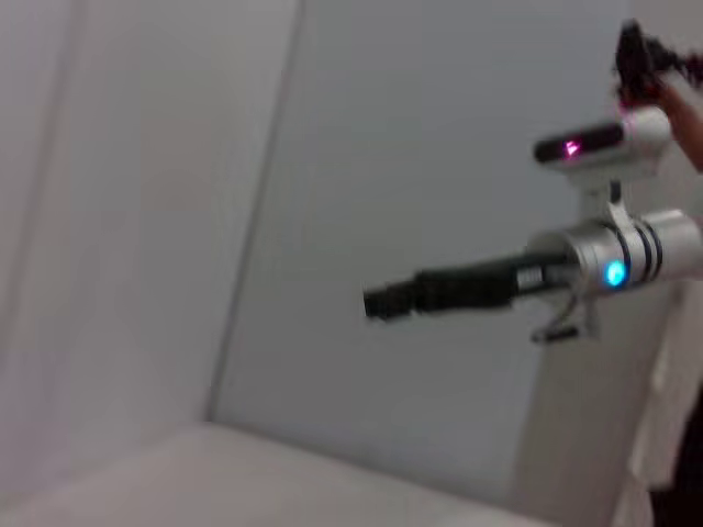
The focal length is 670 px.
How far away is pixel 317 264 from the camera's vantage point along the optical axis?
86.2 centimetres

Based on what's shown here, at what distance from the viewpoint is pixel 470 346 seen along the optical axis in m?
0.816

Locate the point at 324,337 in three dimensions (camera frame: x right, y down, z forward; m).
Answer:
(-0.025, 0.091, 0.856)

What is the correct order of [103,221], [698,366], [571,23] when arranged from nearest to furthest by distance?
[103,221] < [571,23] < [698,366]

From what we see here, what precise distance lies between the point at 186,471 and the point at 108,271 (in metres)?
0.226

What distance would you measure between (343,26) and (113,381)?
523 millimetres

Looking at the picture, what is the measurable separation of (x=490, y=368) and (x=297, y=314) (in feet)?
0.825

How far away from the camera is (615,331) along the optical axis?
5.729 ft

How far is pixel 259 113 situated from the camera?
2.786 ft

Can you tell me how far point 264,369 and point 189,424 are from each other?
0.374 ft

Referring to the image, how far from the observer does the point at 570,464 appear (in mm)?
1724

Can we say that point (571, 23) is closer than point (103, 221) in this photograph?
No

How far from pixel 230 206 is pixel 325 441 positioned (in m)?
0.319

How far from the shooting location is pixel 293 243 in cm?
87.0

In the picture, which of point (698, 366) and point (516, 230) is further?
point (698, 366)

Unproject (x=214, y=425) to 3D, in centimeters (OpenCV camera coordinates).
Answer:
(-16.4, 20.2, 85.1)

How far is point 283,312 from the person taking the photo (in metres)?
0.869

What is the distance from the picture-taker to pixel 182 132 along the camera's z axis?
68.4cm

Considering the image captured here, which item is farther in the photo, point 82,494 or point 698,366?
point 698,366

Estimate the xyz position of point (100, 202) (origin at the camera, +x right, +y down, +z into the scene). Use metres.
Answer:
(-0.209, -0.055, 0.579)

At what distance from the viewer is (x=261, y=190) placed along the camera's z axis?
88.4cm

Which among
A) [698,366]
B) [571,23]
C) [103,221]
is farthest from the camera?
[698,366]

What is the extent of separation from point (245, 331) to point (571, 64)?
1.715 ft
